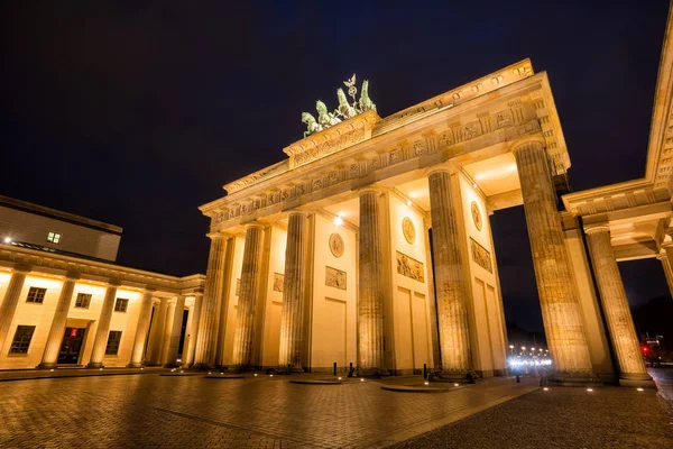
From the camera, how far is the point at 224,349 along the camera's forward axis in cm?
2450

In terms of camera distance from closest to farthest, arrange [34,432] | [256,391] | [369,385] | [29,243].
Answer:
[34,432]
[256,391]
[369,385]
[29,243]

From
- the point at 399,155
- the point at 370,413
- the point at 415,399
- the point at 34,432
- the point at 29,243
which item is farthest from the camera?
the point at 29,243

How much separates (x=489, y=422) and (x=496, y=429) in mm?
512

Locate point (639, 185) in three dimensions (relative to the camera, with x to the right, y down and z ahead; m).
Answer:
(12.21, -1.56, 13.51)

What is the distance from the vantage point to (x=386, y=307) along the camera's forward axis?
17297mm

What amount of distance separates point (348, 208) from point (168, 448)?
1994 centimetres

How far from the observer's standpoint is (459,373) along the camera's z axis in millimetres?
13422

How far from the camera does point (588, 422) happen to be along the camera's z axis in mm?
5637

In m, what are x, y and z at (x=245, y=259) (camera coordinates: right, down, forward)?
(-6.61, 2.55, 24.27)

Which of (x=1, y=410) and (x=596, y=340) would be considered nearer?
(x=1, y=410)

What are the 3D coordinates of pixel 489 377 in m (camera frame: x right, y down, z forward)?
(6.92, 6.92, 15.16)

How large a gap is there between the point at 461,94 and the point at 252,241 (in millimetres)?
16656

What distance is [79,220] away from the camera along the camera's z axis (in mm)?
38812

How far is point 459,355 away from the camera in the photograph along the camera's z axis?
13742mm

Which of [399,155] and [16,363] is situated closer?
[399,155]

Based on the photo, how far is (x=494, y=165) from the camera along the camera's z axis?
18.5 meters

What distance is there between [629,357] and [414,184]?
12.5m

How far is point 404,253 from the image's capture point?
20172 mm

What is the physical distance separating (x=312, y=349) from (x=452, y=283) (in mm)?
9678

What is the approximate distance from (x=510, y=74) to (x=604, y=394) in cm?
1441

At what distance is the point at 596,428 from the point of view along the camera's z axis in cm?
522

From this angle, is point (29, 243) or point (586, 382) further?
point (29, 243)
